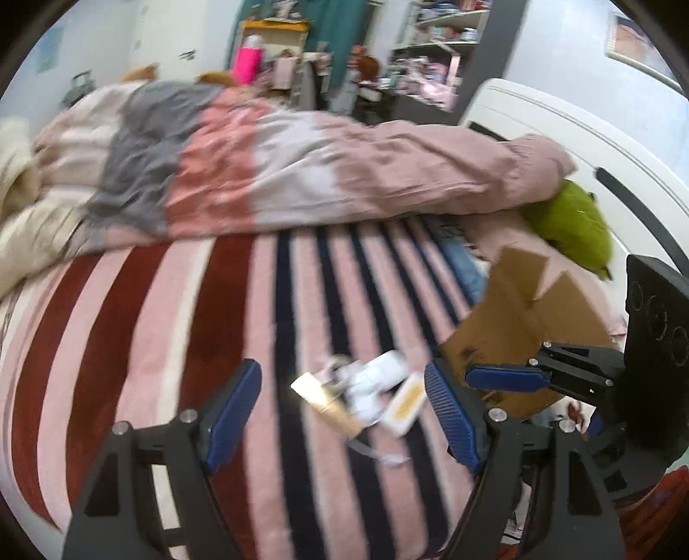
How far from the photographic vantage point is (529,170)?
0.48 metres

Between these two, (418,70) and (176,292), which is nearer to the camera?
(176,292)

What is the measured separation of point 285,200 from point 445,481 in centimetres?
47.1

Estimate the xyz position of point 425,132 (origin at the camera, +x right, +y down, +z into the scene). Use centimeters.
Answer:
(19.7, -38.1, 52.9)

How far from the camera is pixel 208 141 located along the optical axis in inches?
14.15

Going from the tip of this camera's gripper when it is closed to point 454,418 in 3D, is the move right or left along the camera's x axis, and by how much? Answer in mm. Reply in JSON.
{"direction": "right", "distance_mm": 39}

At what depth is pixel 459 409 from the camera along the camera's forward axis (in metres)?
0.08

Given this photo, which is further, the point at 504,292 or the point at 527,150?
the point at 527,150

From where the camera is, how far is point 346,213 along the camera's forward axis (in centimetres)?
46.7

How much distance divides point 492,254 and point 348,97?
2.48 m

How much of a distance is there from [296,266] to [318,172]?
17.9cm

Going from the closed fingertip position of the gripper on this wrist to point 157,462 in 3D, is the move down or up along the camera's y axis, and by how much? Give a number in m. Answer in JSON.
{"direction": "down", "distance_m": 0.021}

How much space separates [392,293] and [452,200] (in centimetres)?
31.0

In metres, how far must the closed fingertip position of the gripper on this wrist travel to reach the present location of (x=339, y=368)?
0.17

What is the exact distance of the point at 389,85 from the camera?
1.30 m

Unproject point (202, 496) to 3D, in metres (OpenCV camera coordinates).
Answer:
(-0.033, 0.049, 0.042)

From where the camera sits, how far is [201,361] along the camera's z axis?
0.26 metres

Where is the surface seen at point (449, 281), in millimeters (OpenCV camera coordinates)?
(204, -19, 483)

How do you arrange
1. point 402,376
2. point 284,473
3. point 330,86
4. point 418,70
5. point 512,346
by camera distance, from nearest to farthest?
point 284,473
point 512,346
point 402,376
point 418,70
point 330,86

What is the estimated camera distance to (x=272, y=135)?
42.4cm

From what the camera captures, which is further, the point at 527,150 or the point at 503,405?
the point at 527,150

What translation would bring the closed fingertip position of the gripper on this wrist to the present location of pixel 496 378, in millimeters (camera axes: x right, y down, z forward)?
(103, 23, 19)

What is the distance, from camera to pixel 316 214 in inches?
17.77

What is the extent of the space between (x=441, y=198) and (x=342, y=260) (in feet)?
0.81

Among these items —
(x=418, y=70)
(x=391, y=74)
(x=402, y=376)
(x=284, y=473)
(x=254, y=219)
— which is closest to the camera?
(x=284, y=473)

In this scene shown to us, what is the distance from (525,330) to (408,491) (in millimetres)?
203

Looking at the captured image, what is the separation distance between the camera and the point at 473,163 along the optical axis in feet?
1.52
